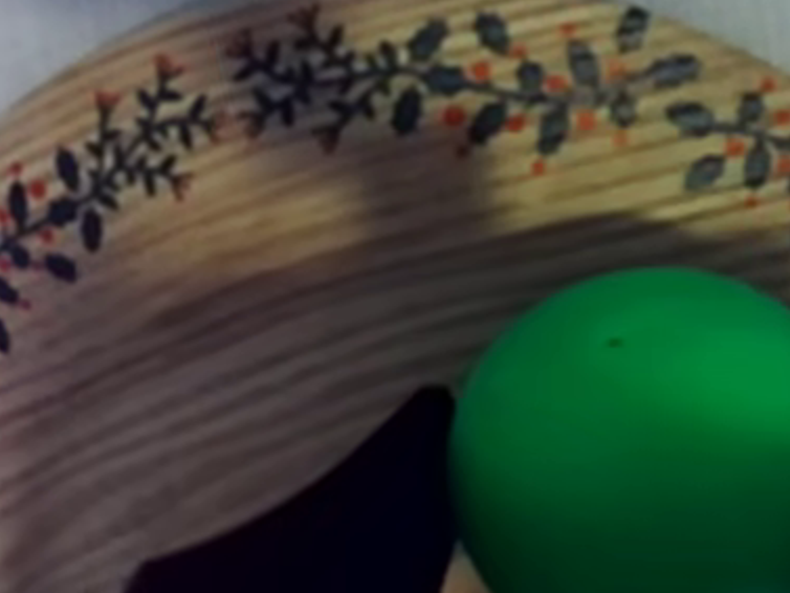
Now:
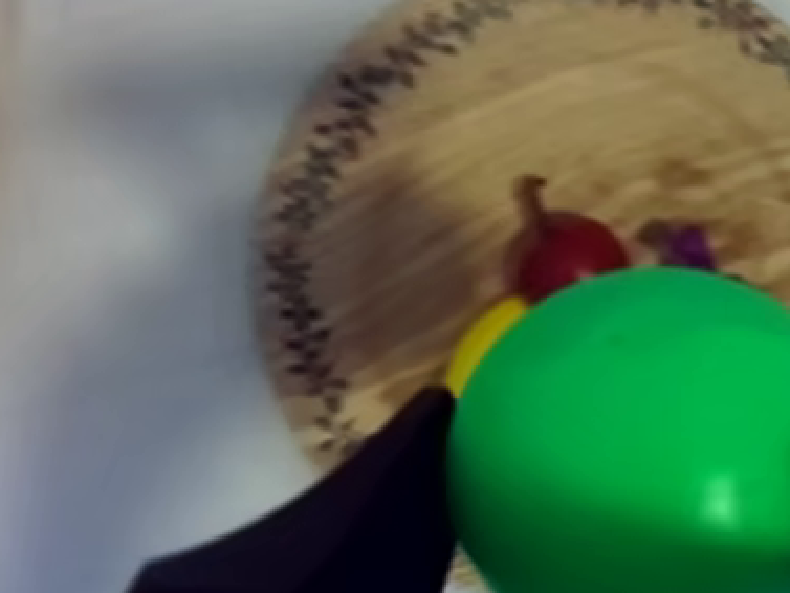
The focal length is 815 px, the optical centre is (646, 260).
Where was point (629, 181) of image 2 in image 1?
hidden
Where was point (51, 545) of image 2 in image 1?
out of view
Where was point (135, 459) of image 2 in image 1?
out of view
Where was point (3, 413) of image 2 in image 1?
out of view
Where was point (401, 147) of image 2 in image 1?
[19, 466]
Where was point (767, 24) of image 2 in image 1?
out of view
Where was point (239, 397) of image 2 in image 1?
out of view
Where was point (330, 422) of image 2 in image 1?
out of view
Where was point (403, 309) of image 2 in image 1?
out of view
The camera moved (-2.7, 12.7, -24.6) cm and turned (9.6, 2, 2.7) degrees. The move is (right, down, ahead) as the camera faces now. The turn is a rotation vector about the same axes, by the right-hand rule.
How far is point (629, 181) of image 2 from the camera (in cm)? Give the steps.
Same point in image 1: hidden, so can't triangulate
Depth by eye ≈ 40.0 cm
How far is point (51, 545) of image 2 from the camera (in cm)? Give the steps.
Same point in image 1: out of view, so can't triangulate
Depth by eye ≈ 32.8 cm
